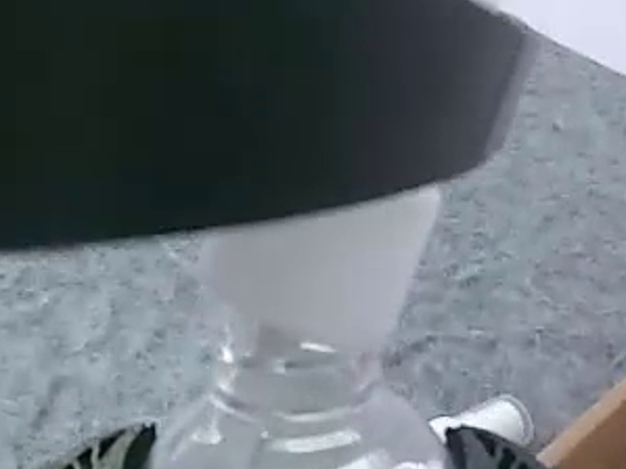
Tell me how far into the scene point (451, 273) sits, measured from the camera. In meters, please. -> 0.34 metres.
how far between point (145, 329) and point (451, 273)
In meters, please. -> Roughly 0.11 metres in a straight line.
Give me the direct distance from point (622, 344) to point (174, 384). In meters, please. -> Around 0.15 metres.
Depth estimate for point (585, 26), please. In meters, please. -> Approximately 0.48 metres.
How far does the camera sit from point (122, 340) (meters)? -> Somewhere near 0.31 metres.
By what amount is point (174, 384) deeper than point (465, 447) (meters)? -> Estimated 0.18 metres.
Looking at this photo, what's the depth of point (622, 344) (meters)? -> Close to 0.33 metres.
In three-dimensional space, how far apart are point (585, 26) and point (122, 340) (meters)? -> It comes to 0.30 metres.
